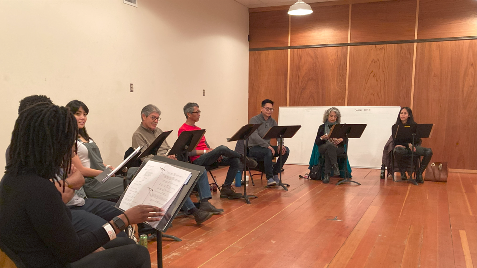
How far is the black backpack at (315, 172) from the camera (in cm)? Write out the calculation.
Edges: (315, 164), (315, 180)
True size ≈ 24.5 cm
Apparent size = 180 - 164 = 16 px
Focal length ≈ 390 px
Distance from the camera = focal length * true size / apparent size = 390 * 24.5 / 16 = 597.2 cm
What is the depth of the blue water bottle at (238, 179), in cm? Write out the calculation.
Edges: (238, 170), (238, 186)
True size ≈ 23.8 cm
Apparent size = 186 - 170 = 16 px
Distance from the camera = focal length * true size / apparent size = 390 * 23.8 / 16 = 580.1 cm
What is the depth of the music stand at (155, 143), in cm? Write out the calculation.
Edges: (137, 158), (172, 130)
True size ≈ 39.4 cm
Apparent size = sqrt((172 - 137)^2 + (158 - 130)^2) = 45 px
Distance from the camera = focal length * true size / apparent size = 390 * 39.4 / 45 = 341.5 cm
